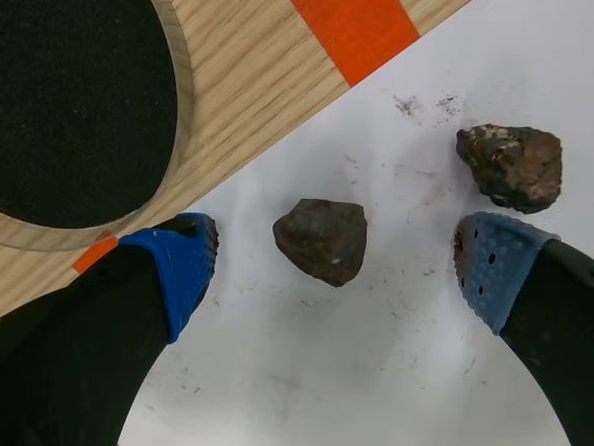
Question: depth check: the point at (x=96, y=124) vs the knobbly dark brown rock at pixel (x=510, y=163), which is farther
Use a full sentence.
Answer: Looking at the point at (x=96, y=124) and the knobbly dark brown rock at pixel (x=510, y=163), the one further back is the point at (x=96, y=124).

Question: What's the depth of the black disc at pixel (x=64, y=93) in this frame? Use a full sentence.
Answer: The estimated depth of the black disc at pixel (x=64, y=93) from the camera is 10.5 cm.

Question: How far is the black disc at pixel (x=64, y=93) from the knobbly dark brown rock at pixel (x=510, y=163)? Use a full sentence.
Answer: The distance separating the black disc at pixel (x=64, y=93) and the knobbly dark brown rock at pixel (x=510, y=163) is roughly 11.0 cm.

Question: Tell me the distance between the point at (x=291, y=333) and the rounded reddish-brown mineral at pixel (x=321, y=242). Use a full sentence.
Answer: The point at (x=291, y=333) and the rounded reddish-brown mineral at pixel (x=321, y=242) sit about 4.8 cm from each other.

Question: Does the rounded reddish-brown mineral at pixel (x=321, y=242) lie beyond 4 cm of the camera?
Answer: Yes.

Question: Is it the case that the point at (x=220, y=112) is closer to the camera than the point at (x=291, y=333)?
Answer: Yes.

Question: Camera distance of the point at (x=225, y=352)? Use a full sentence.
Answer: In this image, the depth of the point at (x=225, y=352) is roughly 13.9 cm.

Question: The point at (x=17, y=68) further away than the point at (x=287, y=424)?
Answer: No.

